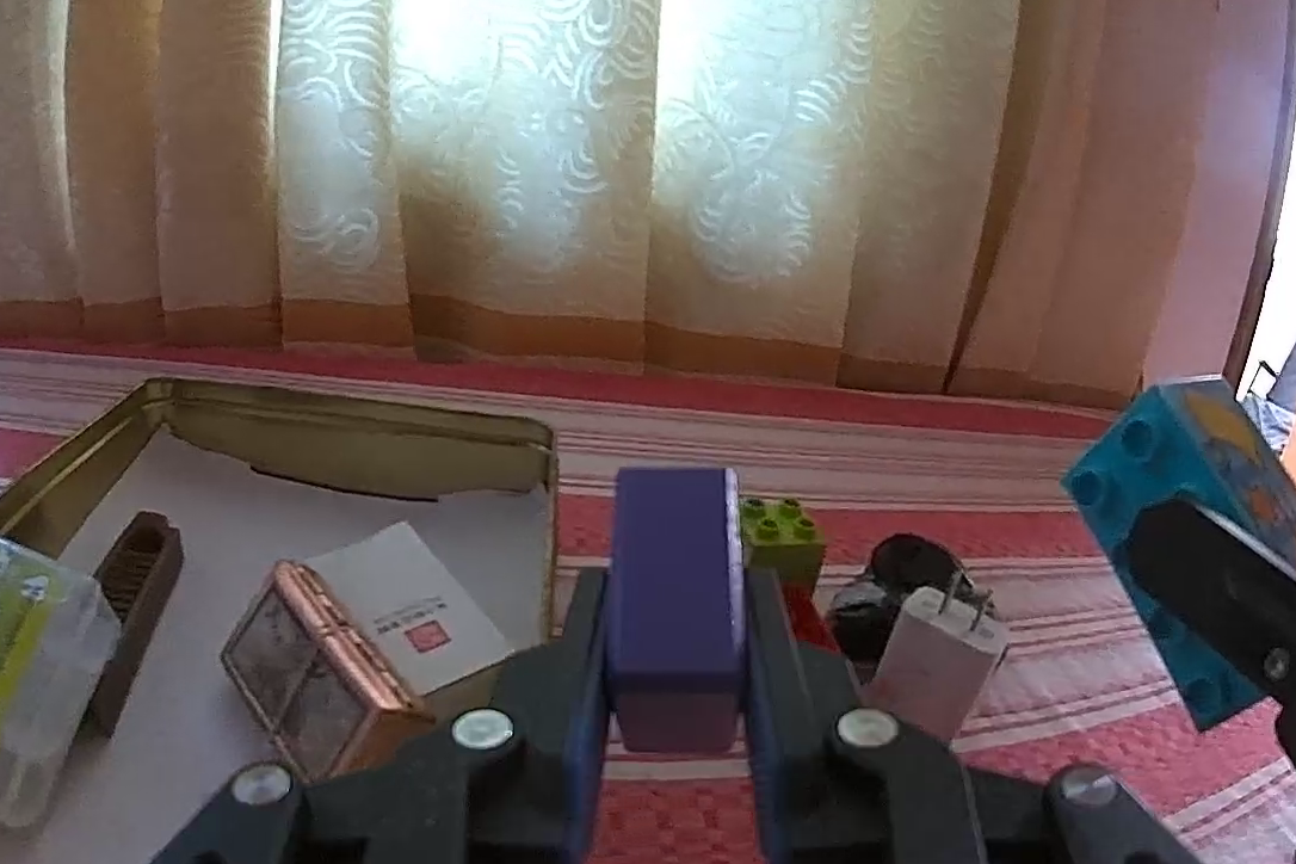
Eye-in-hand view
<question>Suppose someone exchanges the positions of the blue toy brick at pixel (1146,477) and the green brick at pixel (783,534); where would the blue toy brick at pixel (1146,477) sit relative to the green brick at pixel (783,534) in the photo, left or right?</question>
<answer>Left</answer>
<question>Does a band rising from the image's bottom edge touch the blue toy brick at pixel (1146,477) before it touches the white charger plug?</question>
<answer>No</answer>
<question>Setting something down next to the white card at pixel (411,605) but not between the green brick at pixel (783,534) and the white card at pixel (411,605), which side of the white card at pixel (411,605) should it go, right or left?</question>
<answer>Left</answer>
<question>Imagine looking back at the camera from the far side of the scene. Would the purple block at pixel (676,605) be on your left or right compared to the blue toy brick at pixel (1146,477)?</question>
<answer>Right</answer>
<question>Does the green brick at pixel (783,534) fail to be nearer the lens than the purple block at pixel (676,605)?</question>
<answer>Yes</answer>
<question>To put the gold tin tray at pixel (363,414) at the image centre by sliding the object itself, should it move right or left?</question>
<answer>Right</answer>
